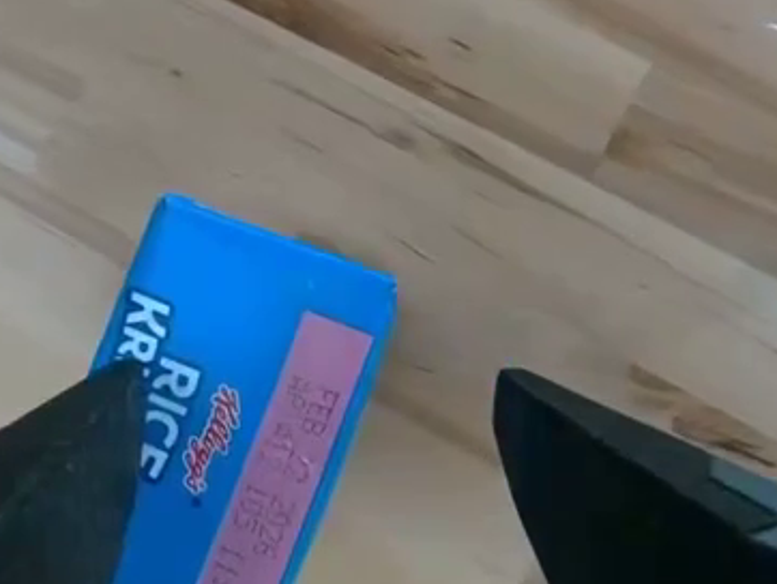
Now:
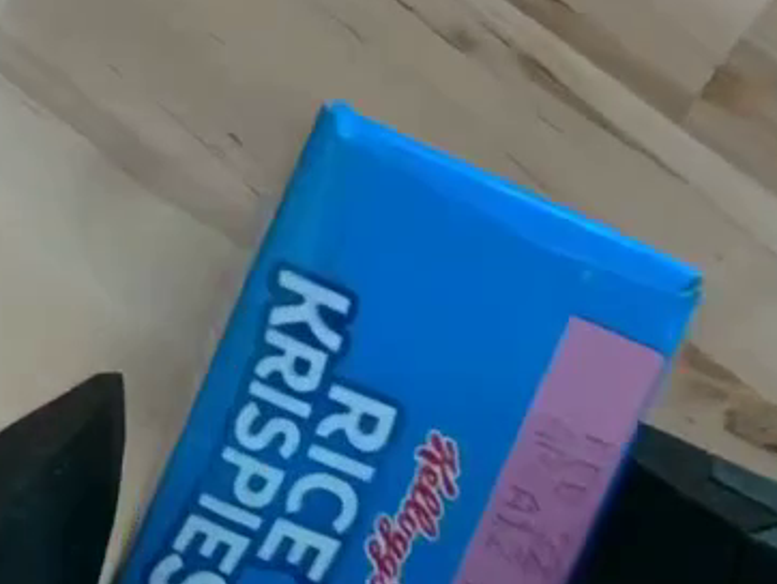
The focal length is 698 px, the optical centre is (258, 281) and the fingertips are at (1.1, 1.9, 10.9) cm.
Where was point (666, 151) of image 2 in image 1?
[582, 204]
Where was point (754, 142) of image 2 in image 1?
[656, 187]
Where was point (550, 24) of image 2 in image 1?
[469, 116]
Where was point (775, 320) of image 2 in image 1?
[703, 334]
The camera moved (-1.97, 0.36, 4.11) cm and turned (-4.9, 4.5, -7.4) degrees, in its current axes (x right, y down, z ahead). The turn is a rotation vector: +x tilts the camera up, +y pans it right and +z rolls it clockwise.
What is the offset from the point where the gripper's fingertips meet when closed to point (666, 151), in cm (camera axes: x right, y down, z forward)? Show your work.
Match in image 1: (582, 204)
Lens distortion: small
Corrected for the turn = (582, 204) rotated by (4.9, -4.5, 7.4) degrees = (531, 185)
Parallax in x = 531 - 666 = -135 px
Pixels from centre = 531 - 258 = 273 px
Depth = (focal length * move right - pixels from centre * move ahead) / parallax = (698 * (-1.97) - 273 * 4.11) / (-135) = (-1375.06 - 1122.03) / (-135) = -2497.09 / (-135) = 18.5 cm
Right of the camera = (x - centre x) * depth / focal length = (666 - 258) * 18.5 / 698 = 10.8 cm
Down from the camera = (y - centre y) * depth / focal length = (151 - 281) * 18.5 / 698 = -3.4 cm
Offset = (right, down, depth) - fingertips = (10.8, -3.4, 18.5) - (1.1, 1.9, 10.9) = (9.7, -5.3, 7.6) cm
Is that point where the fingertips would close? no
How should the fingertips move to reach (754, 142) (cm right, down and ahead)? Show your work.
Match in image 1: (656, 187)
Lens distortion: small
Corrected for the turn = (656, 187) rotated by (4.9, -4.5, 7.4) degrees = (603, 178)
Parallax in x = 603 - 754 = -151 px
Pixels from centre = 603 - 258 = 345 px
Depth = (focal length * move right - pixels from centre * move ahead) / parallax = (698 * (-1.97) - 345 * 4.11) / (-151) = (-1375.06 - 1417.95) / (-151) = -2793.01 / (-151) = 18.5 cm
Right of the camera ~ 13.3 cm
Down from the camera ~ -3.7 cm
Offset = (right, down, depth) - fingertips = (13.3, -3.7, 18.5) - (1.1, 1.9, 10.9) = (12.2, -5.6, 7.6) cm
Is that point where the fingertips would close? no
